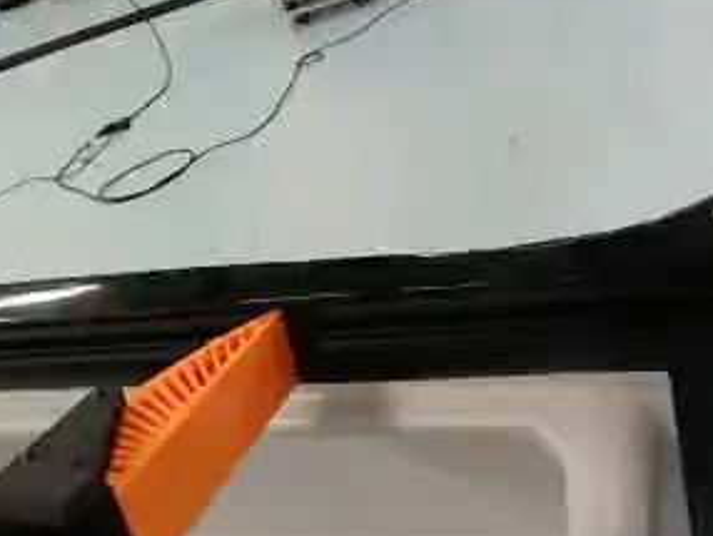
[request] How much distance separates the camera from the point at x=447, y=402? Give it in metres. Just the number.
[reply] 0.193
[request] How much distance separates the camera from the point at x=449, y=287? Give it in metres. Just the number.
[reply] 0.170
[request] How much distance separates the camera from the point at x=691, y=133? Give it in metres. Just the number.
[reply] 1.392
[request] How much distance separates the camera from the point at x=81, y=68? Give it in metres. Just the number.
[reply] 3.660
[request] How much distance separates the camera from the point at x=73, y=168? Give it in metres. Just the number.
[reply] 2.647
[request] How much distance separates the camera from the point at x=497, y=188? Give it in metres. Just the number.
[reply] 1.529
